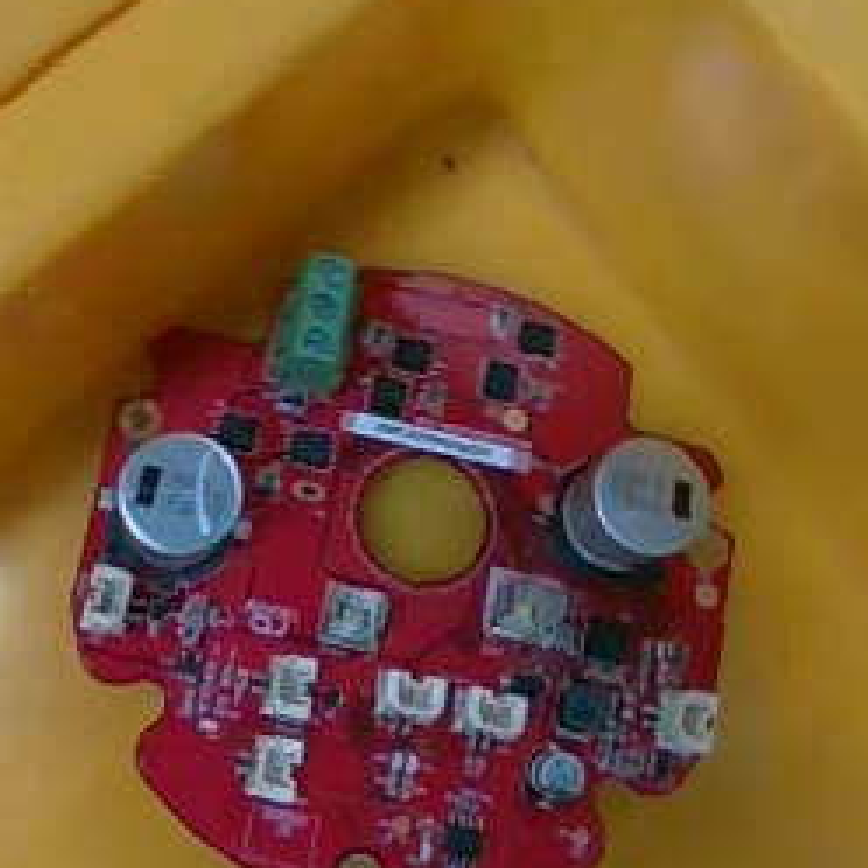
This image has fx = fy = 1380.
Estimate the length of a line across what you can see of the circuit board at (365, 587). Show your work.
Physical size ≈ 9.1 cm
Edges: (86, 541), (718, 646)
Size in the image = √((718 - 86)² + (646 - 541)²) = 641 px
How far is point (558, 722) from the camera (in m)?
0.189
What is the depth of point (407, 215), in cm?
20.7
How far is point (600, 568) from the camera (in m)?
0.195
